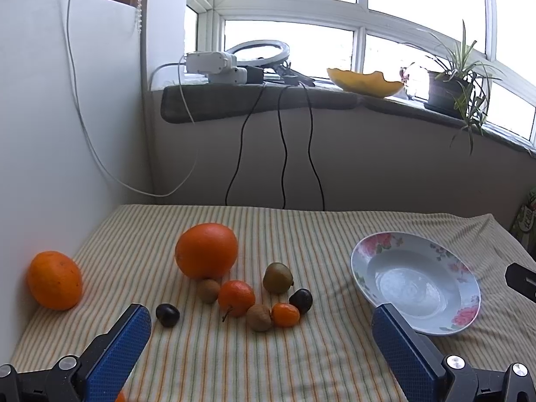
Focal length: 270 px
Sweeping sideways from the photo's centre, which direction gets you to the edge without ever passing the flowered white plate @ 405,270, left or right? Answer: left
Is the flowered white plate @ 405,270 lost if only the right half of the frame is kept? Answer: no
